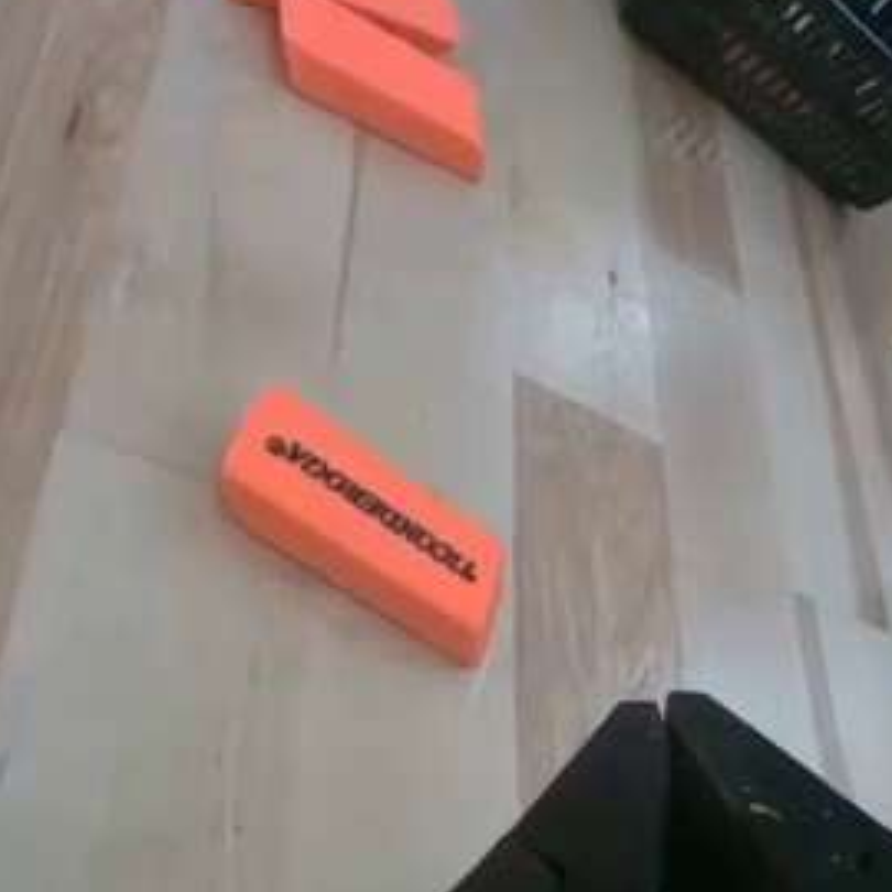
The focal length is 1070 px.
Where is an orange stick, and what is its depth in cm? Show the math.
Position in the image: (312, 487)
Endpoints: (235, 438), (493, 610)
Apparent span = √((493 - 235)² + (610 - 438)²) = 310 px
True span ≈ 5.2 cm
Depth = focal length · true span / apparent span = 1070 · 5.2 / 310 = 17.9 cm
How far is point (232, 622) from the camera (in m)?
0.168
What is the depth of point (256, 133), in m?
0.217
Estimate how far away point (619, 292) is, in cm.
28.2
